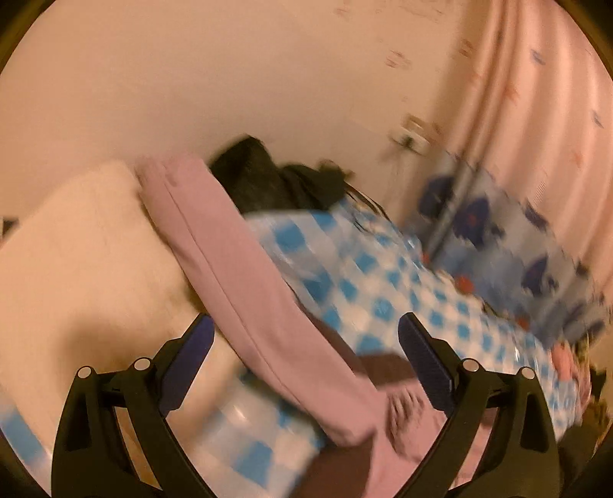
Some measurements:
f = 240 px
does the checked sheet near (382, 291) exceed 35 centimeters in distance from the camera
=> yes
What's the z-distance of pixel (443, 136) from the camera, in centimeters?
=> around 75.6 centimeters
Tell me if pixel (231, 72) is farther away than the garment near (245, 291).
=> yes
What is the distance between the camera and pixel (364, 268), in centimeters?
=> around 62.2 centimeters
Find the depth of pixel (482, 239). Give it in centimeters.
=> around 77.1 centimeters
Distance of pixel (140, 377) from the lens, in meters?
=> around 0.057 meters
